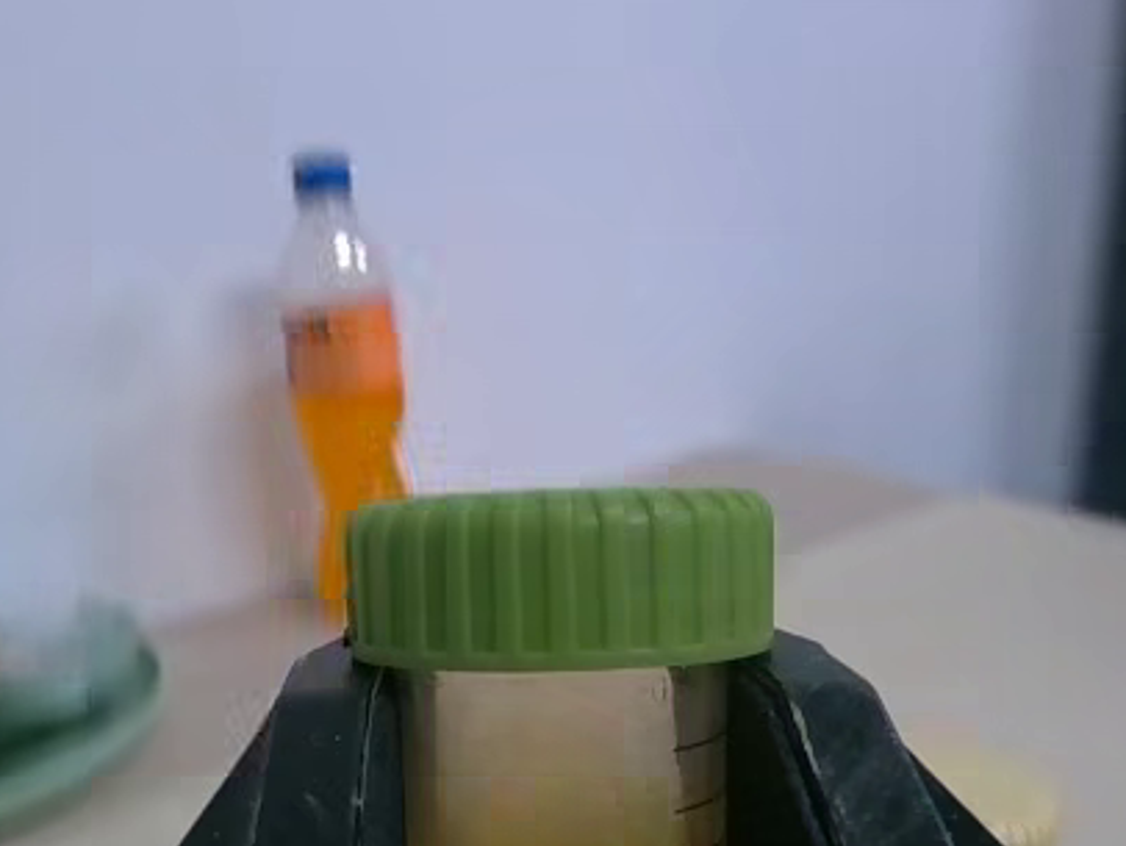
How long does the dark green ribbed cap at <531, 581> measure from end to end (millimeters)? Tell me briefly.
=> 32 millimetres end to end.
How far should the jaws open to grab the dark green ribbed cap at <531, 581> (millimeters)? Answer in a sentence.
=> That'd be about 12 millimetres.
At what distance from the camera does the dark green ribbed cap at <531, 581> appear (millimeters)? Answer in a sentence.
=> The camera is 76 millimetres from the dark green ribbed cap at <531, 581>.
